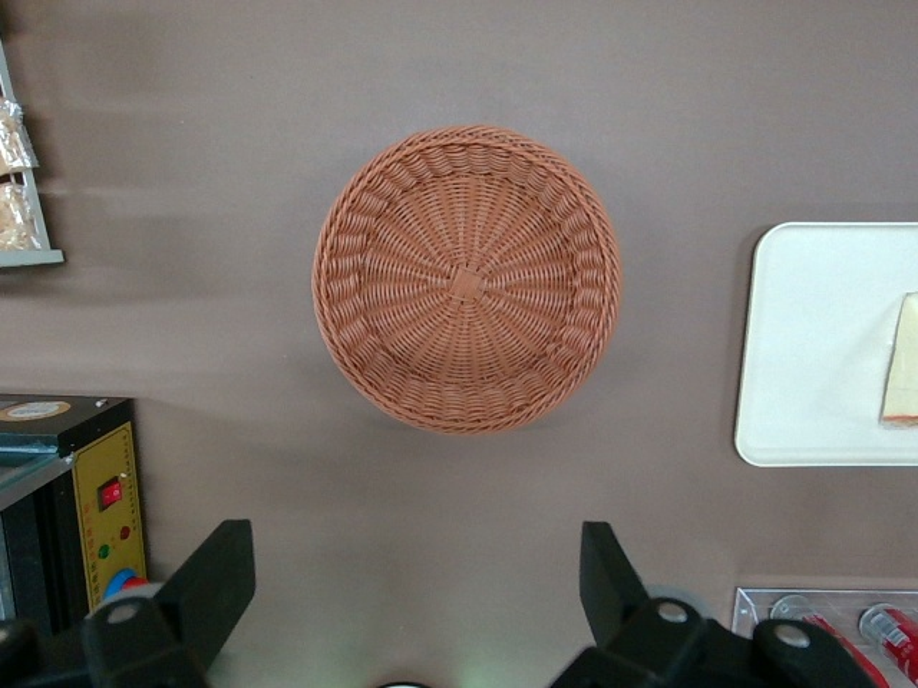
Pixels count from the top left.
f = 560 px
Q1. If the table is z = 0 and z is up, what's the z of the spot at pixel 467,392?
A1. 1 in.

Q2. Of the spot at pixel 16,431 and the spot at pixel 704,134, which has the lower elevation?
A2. The spot at pixel 704,134.

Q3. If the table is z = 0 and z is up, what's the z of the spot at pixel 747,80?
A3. 0 in.

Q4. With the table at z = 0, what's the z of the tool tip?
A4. 17 in.

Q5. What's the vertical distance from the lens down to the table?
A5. 23 in.

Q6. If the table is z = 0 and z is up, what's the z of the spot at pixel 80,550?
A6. 4 in.

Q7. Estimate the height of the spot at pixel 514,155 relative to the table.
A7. 2 in.

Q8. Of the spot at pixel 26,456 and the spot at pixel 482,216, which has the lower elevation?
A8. The spot at pixel 482,216.

